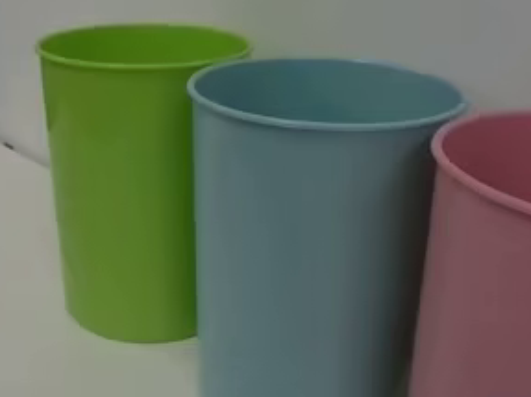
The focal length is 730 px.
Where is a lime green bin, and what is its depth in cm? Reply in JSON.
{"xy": [119, 120], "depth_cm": 49.4}
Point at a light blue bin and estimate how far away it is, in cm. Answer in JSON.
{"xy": [313, 211], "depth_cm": 38.5}
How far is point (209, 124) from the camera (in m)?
0.402
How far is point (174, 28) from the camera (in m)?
0.625
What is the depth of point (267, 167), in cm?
38.3
